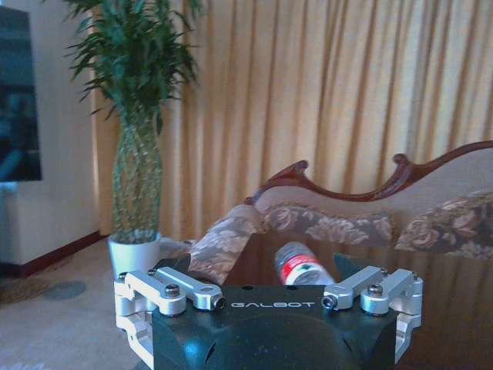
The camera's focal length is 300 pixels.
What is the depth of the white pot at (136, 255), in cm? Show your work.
Real size ≈ 29.1 cm
Edge pixels: (110, 257), (158, 255)
Size in pixels = √((158 − 110)² + (257 − 255)²) = 48 px
Depth = focal length × real size / size in pixels = 300 × 29.1 / 48 = 181.9 cm
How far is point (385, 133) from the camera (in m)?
2.22
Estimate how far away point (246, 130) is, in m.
2.42
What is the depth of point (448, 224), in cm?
149.2
